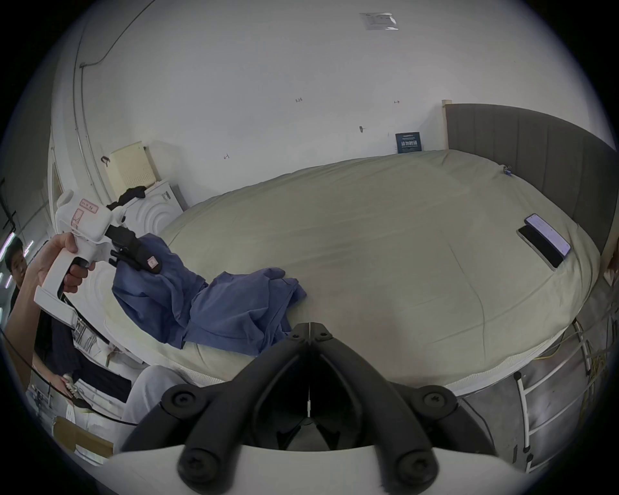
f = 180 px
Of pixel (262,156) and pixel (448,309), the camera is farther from pixel (262,156).
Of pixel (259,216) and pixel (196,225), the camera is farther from pixel (196,225).
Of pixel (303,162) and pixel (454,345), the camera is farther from pixel (303,162).
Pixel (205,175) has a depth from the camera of 1299 millimeters.
